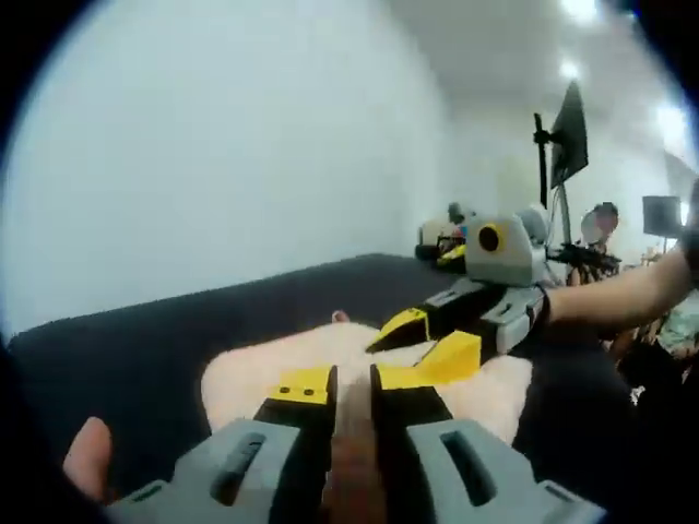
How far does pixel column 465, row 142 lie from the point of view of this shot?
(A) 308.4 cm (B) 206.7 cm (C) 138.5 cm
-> (C) 138.5 cm
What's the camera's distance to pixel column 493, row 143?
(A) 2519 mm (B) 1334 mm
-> (B) 1334 mm
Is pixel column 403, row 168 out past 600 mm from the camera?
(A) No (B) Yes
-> (B) Yes
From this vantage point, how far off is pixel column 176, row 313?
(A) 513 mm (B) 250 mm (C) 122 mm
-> (B) 250 mm
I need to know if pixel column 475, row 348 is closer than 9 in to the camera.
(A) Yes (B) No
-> (A) Yes
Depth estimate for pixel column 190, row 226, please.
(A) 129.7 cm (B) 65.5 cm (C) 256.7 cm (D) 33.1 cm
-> (D) 33.1 cm
